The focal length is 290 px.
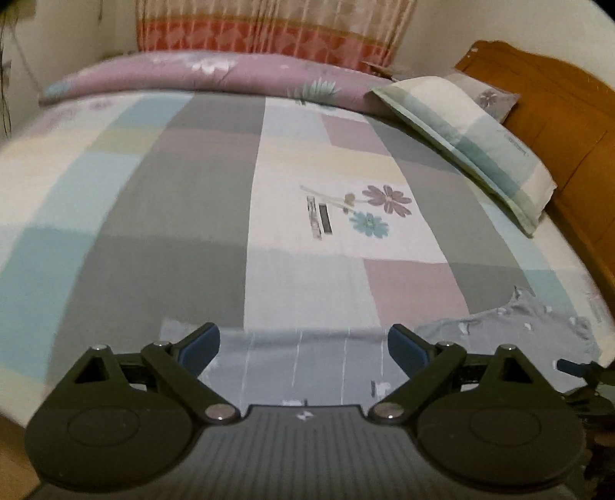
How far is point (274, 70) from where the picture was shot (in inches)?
31.64

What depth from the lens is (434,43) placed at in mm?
1741

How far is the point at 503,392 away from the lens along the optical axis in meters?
0.055

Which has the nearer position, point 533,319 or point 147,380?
point 147,380

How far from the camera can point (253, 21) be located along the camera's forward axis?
165.8 centimetres

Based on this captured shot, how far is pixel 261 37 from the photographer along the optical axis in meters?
1.778

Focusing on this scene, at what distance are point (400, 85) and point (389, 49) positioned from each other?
1698mm

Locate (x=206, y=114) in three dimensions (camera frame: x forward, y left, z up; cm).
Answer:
(66.1, 26.0, 38.8)

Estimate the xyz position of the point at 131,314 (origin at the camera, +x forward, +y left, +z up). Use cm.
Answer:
(28.7, 20.1, -6.4)

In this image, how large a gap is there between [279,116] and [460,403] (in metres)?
0.801

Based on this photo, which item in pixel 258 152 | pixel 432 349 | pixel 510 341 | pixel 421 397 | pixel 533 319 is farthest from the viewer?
pixel 258 152

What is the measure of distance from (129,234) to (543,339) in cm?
73.1

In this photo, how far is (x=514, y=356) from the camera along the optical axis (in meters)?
0.071

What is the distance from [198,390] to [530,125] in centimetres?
146.3

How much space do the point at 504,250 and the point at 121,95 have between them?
1222 millimetres

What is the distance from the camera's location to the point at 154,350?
0.085 meters

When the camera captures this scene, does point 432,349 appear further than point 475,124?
No

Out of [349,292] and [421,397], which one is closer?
[421,397]

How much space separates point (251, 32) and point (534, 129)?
82.51 inches

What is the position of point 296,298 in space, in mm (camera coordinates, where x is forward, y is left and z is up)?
(353, 9, -48)

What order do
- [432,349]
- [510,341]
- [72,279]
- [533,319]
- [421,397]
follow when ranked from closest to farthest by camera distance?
[421,397]
[432,349]
[72,279]
[510,341]
[533,319]

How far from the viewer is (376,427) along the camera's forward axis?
53mm

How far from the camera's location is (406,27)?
1.767 metres
